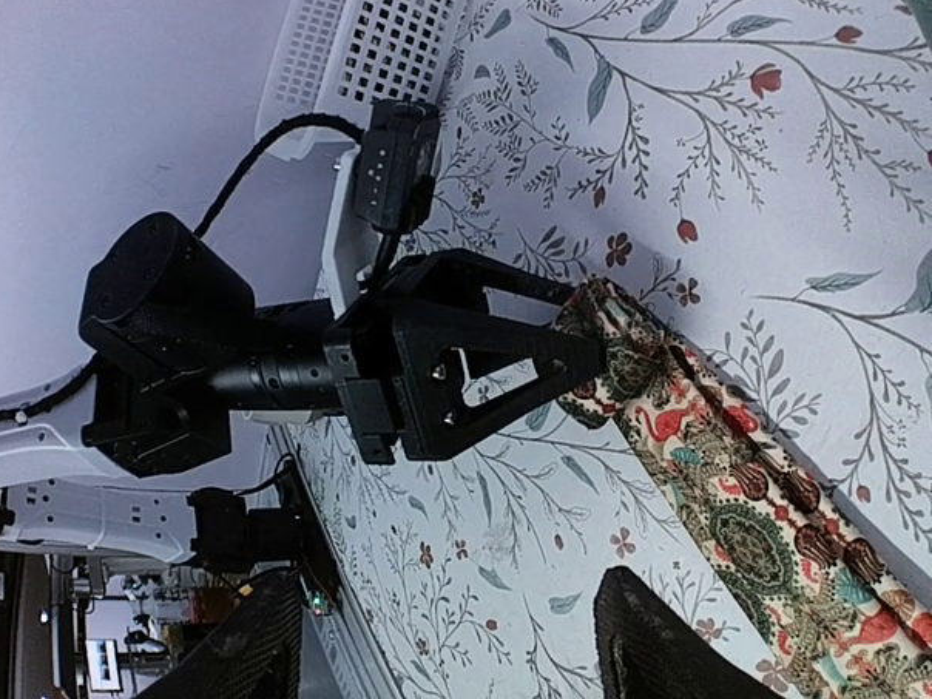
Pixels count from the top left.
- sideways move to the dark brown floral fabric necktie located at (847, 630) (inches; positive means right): 5
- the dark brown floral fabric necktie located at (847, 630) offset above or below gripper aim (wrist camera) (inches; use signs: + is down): 2
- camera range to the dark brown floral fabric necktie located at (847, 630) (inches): 5
